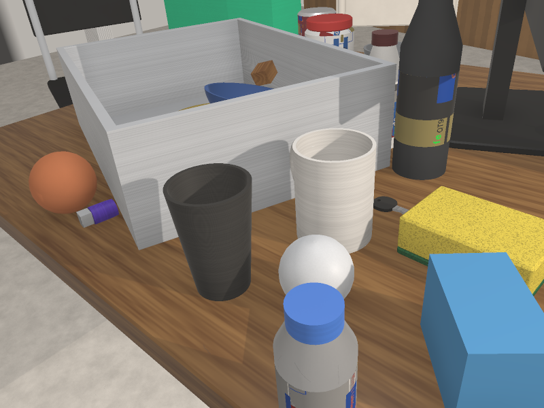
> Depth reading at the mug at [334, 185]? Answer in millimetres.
374 mm
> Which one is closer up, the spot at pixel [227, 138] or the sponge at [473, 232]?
the sponge at [473, 232]
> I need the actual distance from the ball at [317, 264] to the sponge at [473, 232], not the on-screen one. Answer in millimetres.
133 mm
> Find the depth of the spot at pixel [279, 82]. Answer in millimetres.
716 mm
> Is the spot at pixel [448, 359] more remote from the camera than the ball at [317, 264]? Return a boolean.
false
